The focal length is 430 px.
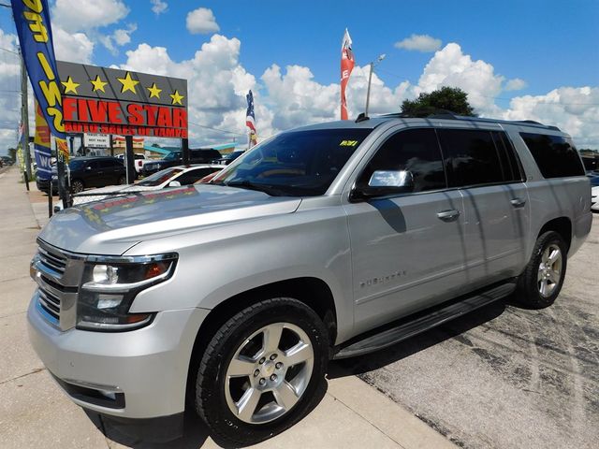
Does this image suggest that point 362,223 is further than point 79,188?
No

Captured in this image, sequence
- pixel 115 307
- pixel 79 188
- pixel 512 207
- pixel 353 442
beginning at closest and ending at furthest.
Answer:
pixel 115 307 → pixel 353 442 → pixel 512 207 → pixel 79 188

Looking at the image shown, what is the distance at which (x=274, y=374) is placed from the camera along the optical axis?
7.89 feet

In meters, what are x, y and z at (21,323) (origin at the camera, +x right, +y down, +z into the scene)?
(-2.68, 0.95, 4.14)

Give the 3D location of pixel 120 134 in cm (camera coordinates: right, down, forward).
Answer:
(-679, -342, 1628)

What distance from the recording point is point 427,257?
3.05 meters

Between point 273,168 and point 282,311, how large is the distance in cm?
131

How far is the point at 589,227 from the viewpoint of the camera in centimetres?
496

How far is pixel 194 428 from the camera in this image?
2.53 meters

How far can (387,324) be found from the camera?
3.13 metres

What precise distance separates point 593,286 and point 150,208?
17.8 ft

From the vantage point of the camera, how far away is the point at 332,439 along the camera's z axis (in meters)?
2.44

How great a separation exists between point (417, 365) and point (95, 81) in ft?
51.8

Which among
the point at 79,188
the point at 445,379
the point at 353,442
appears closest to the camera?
the point at 353,442

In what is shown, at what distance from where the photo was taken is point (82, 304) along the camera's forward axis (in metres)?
1.98

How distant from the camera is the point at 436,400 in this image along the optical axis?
9.21 feet

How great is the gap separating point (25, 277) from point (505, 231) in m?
5.87

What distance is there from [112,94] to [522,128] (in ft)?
49.6

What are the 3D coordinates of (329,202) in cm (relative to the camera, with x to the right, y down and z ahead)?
(18, -13, 260)

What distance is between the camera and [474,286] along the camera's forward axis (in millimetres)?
3635

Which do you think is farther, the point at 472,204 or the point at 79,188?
the point at 79,188

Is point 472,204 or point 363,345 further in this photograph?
point 472,204

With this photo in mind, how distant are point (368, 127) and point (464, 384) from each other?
1941 millimetres
